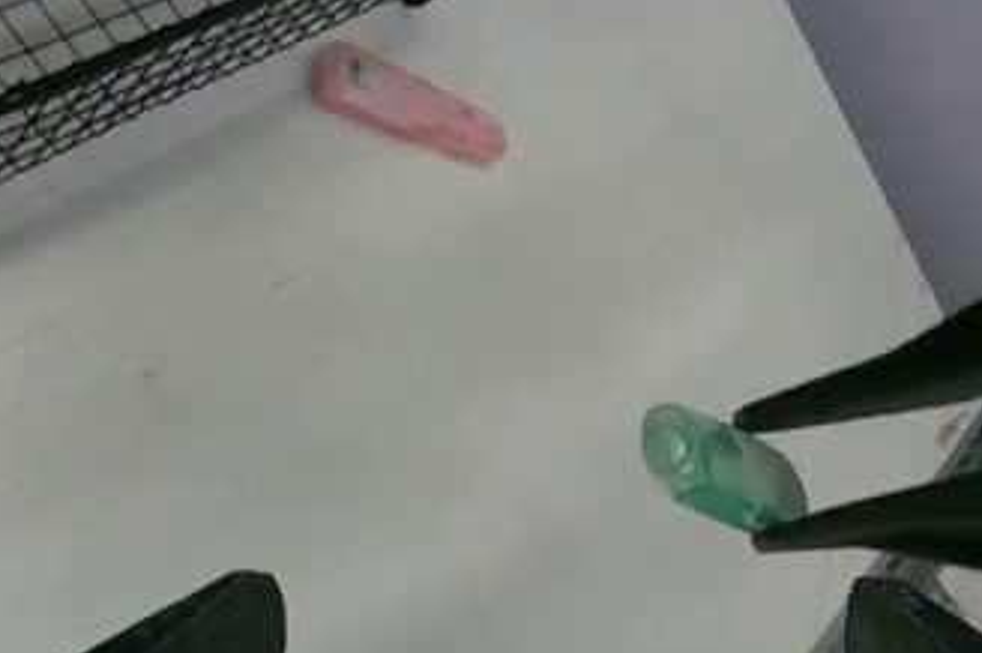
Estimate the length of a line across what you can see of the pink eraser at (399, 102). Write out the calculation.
Real size: about 8.5 cm
Opposite edges: (309, 66), (504, 144)
Size in the image = sqrt((504 - 309)^2 + (144 - 66)^2) = 210 px
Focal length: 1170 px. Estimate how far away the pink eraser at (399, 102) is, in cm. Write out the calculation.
Depth = focal length * real size / size in the image = 1170 * 8.5 / 210 = 47.4 cm
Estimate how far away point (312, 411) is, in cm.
40.8
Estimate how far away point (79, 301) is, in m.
0.360
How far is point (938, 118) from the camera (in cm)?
71.2
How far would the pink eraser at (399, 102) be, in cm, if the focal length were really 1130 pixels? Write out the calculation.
Depth = focal length * real size / size in the image = 1130 * 8.5 / 210 = 45.7 cm
